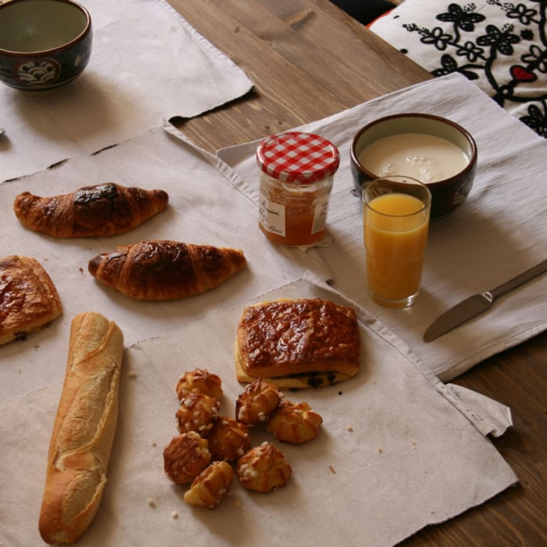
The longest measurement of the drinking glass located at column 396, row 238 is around 0.121 meters.
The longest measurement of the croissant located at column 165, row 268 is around 0.149 meters.
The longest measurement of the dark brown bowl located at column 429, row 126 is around 0.125 meters.
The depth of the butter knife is 1.175 meters.
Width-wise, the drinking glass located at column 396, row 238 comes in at 0.059 meters.
